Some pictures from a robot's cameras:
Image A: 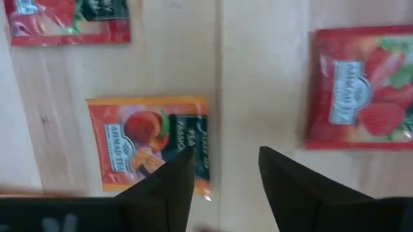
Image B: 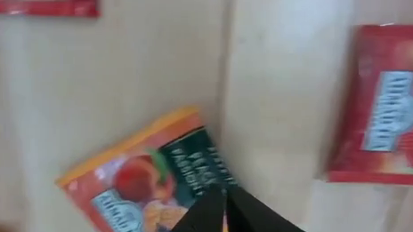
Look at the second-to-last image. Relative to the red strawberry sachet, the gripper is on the left.
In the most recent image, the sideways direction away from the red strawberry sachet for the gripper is left.
